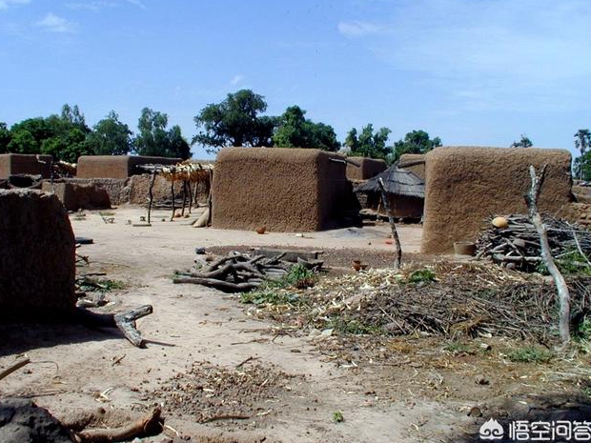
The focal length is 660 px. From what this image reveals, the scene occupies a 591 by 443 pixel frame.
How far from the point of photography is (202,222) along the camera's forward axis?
1884cm

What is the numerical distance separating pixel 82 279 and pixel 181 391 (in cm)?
415

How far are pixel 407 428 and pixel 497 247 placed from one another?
6493 mm

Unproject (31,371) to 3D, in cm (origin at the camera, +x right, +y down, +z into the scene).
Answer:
(-205, 116, 514)

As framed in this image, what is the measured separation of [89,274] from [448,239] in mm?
6753

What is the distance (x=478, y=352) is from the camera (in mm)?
6141

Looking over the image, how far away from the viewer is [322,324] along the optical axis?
281 inches

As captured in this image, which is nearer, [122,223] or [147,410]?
[147,410]

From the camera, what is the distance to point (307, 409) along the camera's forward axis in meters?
4.80

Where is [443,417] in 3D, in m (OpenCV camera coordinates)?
(1.06, 1.40, 4.71)

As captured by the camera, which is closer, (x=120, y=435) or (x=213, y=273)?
(x=120, y=435)

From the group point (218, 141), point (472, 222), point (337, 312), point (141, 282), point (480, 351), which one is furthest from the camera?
point (218, 141)

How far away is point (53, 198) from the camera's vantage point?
619 cm

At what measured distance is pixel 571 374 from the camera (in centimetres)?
550

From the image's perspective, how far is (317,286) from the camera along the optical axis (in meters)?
8.81

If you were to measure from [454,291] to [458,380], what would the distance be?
6.96ft

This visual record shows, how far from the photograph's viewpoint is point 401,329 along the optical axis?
675cm

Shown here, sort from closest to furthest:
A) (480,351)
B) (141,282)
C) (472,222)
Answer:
(480,351) → (141,282) → (472,222)

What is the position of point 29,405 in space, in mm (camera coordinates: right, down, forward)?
(-1399, 966, 3475)

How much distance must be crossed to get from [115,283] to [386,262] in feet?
16.1

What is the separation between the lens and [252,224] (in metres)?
18.0

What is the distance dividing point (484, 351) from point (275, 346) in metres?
1.99

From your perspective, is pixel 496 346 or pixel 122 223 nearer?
pixel 496 346
